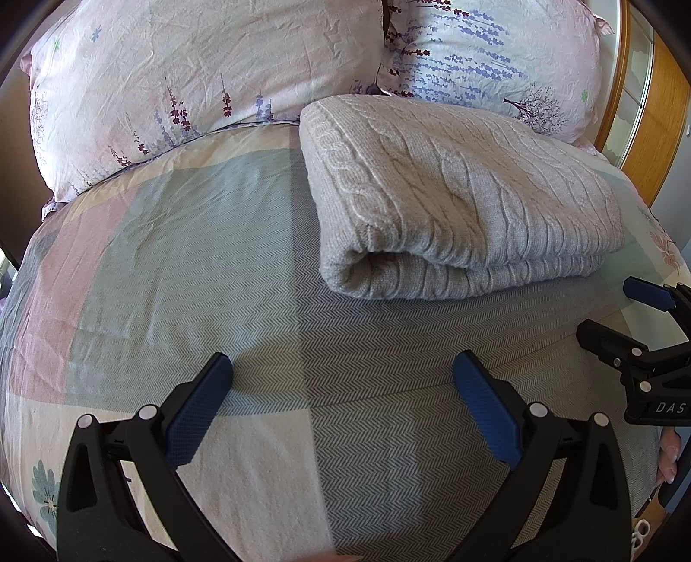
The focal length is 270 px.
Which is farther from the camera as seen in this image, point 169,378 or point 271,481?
point 169,378

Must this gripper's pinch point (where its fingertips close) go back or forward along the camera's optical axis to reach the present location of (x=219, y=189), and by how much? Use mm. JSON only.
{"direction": "forward", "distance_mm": 52}

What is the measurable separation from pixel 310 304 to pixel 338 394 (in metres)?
0.045

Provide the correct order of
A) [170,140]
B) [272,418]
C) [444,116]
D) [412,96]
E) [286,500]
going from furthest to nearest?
[412,96]
[170,140]
[444,116]
[272,418]
[286,500]

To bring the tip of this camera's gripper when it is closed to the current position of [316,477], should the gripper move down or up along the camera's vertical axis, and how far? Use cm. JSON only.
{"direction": "down", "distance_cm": 3.8}

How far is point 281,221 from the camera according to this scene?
15.8 cm

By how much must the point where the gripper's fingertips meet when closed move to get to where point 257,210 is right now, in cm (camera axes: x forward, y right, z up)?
(3.5, -5.7, 8.3)

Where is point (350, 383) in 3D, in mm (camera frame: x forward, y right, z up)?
(103, 3, -41)

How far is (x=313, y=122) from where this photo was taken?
0.140 m

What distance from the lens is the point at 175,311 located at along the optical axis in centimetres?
12.3

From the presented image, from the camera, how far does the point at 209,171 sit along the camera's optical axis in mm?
204

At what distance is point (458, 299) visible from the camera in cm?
12.9

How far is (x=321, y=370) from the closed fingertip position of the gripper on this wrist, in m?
0.026

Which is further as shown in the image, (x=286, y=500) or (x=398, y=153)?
(x=398, y=153)

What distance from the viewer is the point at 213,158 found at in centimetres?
21.8

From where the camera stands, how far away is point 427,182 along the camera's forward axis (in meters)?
0.110

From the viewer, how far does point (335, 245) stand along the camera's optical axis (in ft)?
0.298

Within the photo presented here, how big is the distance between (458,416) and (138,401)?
0.149m

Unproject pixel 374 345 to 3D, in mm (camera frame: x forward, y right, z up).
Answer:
(113, 14, -27)

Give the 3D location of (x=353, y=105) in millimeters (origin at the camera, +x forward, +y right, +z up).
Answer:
(142, 6, 113)

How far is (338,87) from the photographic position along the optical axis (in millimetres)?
237

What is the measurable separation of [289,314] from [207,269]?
0.198 ft

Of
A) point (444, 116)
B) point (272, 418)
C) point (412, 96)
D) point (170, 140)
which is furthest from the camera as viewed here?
point (412, 96)

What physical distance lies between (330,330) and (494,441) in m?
0.082

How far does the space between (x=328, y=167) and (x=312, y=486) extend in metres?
0.130

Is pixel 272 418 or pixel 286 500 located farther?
pixel 272 418

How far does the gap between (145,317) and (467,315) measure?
0.573 feet
